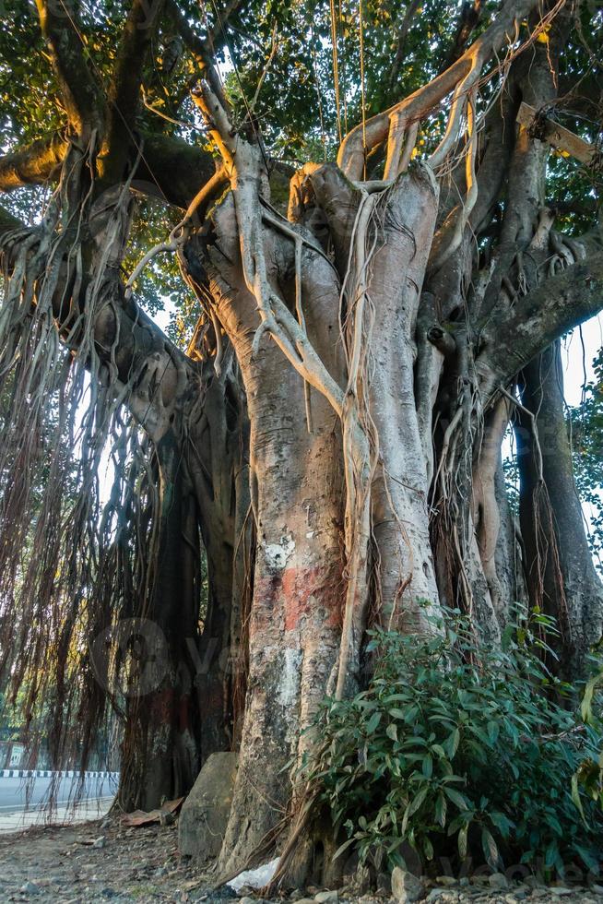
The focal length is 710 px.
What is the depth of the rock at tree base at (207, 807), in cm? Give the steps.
Endpoints: (219, 752), (194, 860)
True size ~ 38.8 cm
Size in the image = sqrt((219 - 194)**2 + (860 - 752)**2) = 111 px
Depth = focal length * true size / size in the image = 710 * 38.8 / 111 = 248.2 cm
